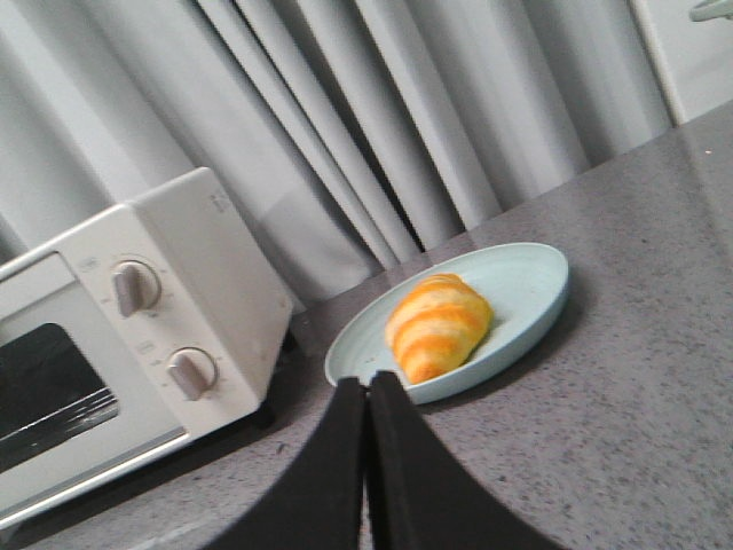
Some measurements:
<question>So how far away from us is the plate near (526, 287) in this picture?
Options: 129 mm | 445 mm | 239 mm | 69 mm</question>
<answer>445 mm</answer>
<question>From this vantage point, how far off is the oven near (127, 332)?
Options: 408 mm | 241 mm</question>
<answer>408 mm</answer>
<question>I want to know how far the spot at (533, 372) is from the camera.
Options: 874 mm | 1392 mm | 345 mm | 549 mm</question>
<answer>345 mm</answer>
<question>Find the distance between the spot at (144, 308) and the camera.
Options: 273 mm | 400 mm | 586 mm</question>
<answer>400 mm</answer>
<question>Tell me how far into the scene the spot at (118, 165) sits, measured from the camera.
Options: 1474 mm | 644 mm | 975 mm | 426 mm</question>
<answer>644 mm</answer>
<question>So how far away from us is the spot at (480, 118) in this picture?
Options: 659 mm | 1191 mm | 365 mm | 202 mm</question>
<answer>659 mm</answer>
<question>I'd like the distance from the camera to the spot at (211, 181).
Options: 1181 mm | 113 mm | 540 mm | 247 mm</question>
<answer>540 mm</answer>
<question>Looking at this photo, what's the depth of the spot at (527, 149)?
Options: 321 mm | 652 mm</question>
<answer>652 mm</answer>
